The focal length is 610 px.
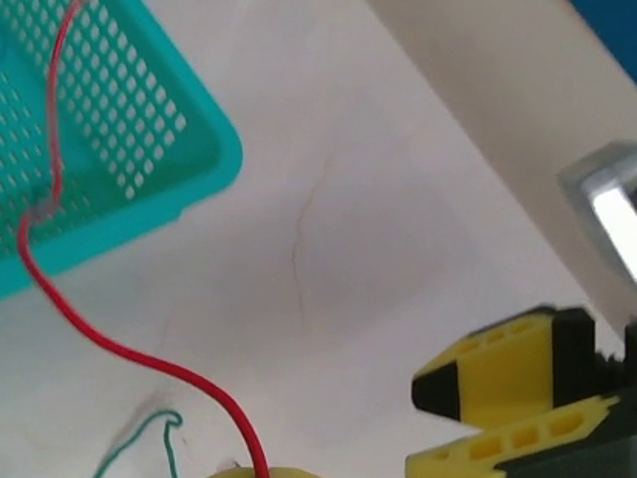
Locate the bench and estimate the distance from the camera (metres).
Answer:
(378, 214), 0.531 metres

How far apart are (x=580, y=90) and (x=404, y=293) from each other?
0.308 metres

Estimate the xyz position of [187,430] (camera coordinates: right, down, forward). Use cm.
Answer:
(-7.8, 11.5, 35.2)

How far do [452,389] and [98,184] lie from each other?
0.262m

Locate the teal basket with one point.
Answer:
(209, 160)

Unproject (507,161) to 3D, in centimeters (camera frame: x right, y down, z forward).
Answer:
(21.2, -8.6, 71.8)

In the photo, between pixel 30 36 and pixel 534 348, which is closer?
pixel 534 348

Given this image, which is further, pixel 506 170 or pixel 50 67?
pixel 506 170

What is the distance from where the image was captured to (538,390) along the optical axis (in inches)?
9.98

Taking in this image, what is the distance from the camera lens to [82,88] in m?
0.387

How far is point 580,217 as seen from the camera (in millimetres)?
200

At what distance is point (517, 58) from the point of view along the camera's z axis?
0.678 m

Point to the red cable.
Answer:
(51,121)

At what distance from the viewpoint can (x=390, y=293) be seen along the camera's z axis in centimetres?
49.4

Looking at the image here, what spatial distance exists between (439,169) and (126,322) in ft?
1.172

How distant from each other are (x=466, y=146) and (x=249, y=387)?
0.379 metres

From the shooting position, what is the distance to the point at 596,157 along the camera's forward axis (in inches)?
8.18

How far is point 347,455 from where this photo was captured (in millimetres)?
400

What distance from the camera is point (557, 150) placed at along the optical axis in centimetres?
67.9

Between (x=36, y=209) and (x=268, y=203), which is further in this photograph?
(x=268, y=203)
